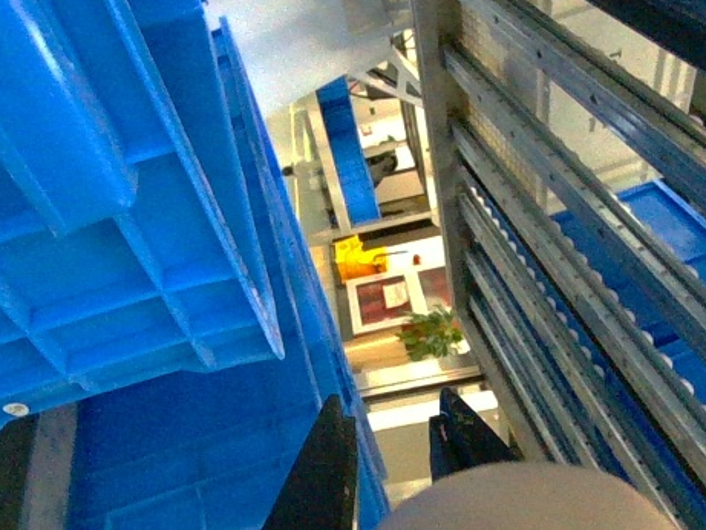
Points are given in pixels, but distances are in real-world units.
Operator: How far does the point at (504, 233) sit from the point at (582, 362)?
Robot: Approximately 10 inches.
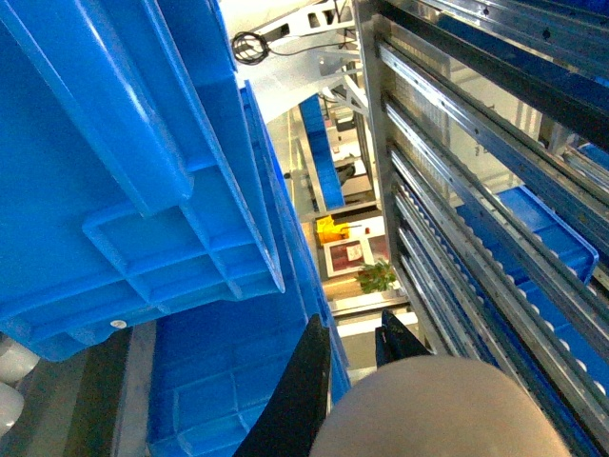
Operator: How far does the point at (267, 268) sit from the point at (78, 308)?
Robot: Approximately 4 inches.
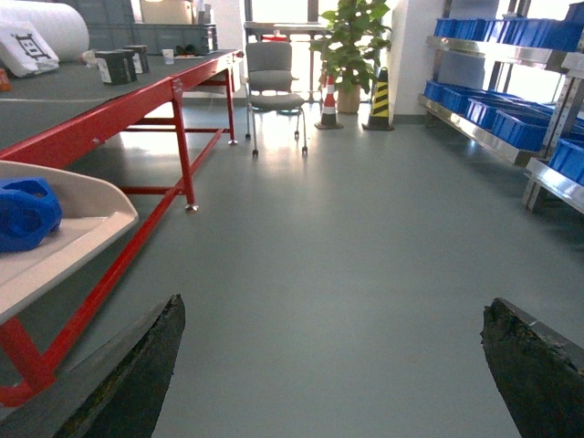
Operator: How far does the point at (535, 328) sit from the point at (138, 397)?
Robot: Approximately 3 inches.
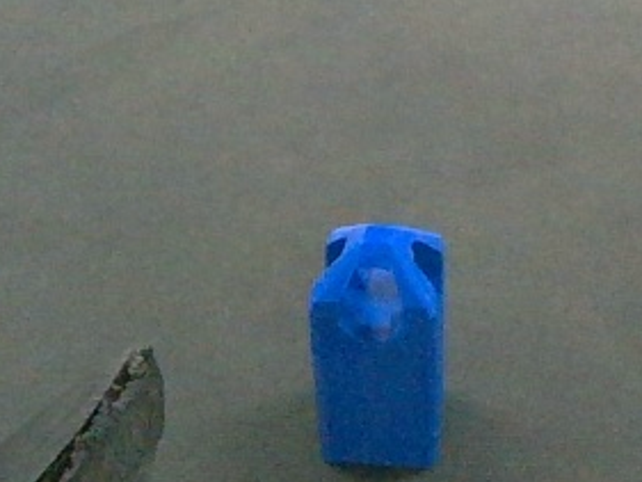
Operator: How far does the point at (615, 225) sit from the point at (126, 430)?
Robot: Approximately 17 inches.
